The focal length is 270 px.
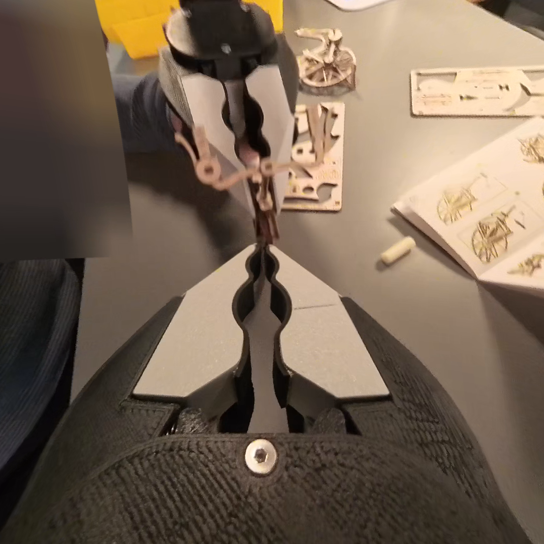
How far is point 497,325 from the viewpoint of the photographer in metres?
0.188

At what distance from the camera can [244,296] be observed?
4.00 inches

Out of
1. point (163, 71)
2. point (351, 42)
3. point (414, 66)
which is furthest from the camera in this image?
point (351, 42)

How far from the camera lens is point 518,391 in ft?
0.554

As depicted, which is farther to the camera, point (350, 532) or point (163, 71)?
point (163, 71)

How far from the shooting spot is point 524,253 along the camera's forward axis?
0.672 ft

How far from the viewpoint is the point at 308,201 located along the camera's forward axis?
261 millimetres

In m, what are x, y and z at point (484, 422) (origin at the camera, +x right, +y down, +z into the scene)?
(0.124, 0.089, 0.163)

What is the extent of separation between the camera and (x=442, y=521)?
0.043 metres

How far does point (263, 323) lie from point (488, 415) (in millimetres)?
149

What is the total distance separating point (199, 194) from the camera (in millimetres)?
280

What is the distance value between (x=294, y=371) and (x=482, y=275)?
202 mm

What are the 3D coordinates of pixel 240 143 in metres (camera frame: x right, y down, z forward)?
(-0.028, -0.109, 0.227)

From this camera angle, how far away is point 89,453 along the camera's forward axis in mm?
53

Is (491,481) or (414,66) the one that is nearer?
(491,481)

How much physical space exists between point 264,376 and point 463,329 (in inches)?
5.55

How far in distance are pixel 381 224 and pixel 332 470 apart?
0.221m

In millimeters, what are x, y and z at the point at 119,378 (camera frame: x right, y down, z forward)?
(-39, 27, 67)

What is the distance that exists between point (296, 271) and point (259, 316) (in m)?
0.105

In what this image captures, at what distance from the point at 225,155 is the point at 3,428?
0.294 metres

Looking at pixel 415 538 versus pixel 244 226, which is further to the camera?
pixel 244 226

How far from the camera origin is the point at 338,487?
0.153ft

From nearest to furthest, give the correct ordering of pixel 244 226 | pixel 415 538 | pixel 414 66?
1. pixel 415 538
2. pixel 244 226
3. pixel 414 66
